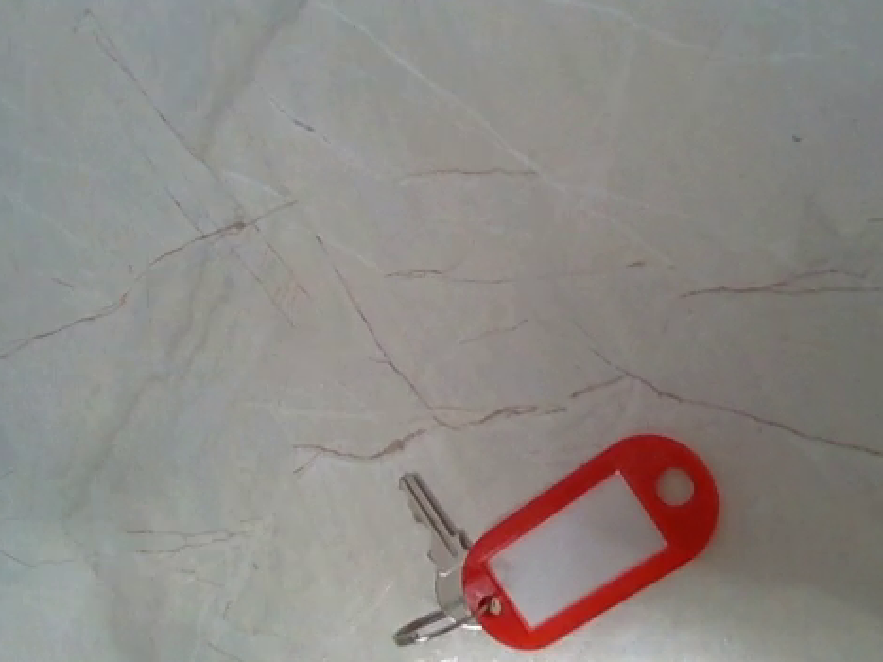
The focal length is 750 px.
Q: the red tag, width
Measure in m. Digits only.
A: 0.022
